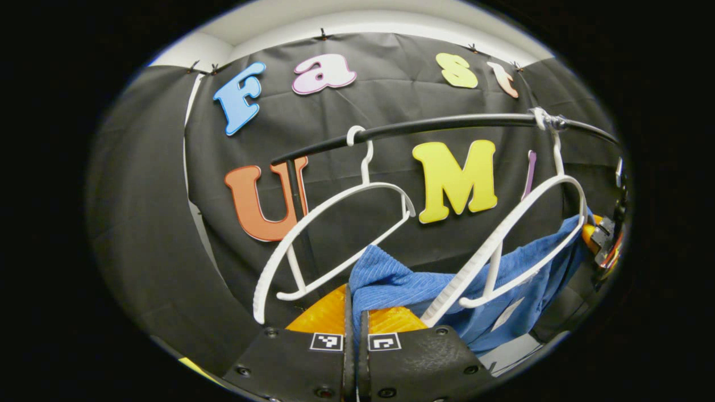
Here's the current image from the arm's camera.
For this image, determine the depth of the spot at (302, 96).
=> 45 centimeters.
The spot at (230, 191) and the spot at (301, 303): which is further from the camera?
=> The spot at (301, 303).
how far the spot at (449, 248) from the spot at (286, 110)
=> 74 centimeters.
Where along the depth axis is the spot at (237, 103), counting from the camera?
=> 43 centimeters.
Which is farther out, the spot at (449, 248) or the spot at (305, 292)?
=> The spot at (449, 248).
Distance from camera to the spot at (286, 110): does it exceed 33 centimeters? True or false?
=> True.
